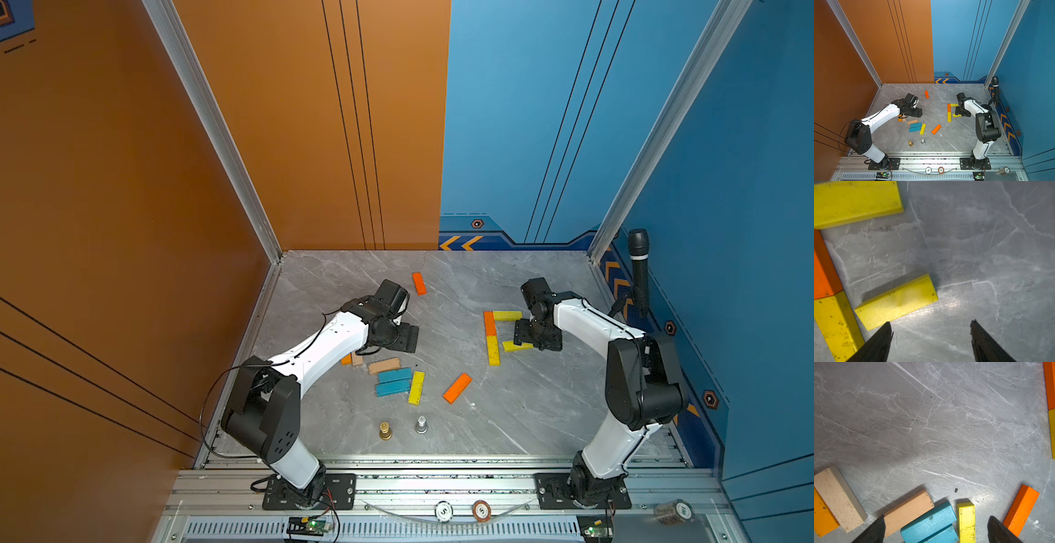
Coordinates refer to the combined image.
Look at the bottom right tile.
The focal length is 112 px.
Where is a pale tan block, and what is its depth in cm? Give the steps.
Pixel: (838, 498)
Edge pixels: (822, 471), (857, 526)
Apparent span = √((857 - 822)² + (526 - 471)²) = 65 px
True span ≈ 8.8 cm
Depth = focal length × true span / apparent span = 112 × 8.8 / 65 = 15.2 cm
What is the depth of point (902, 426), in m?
0.178
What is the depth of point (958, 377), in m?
0.186
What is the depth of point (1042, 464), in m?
0.221
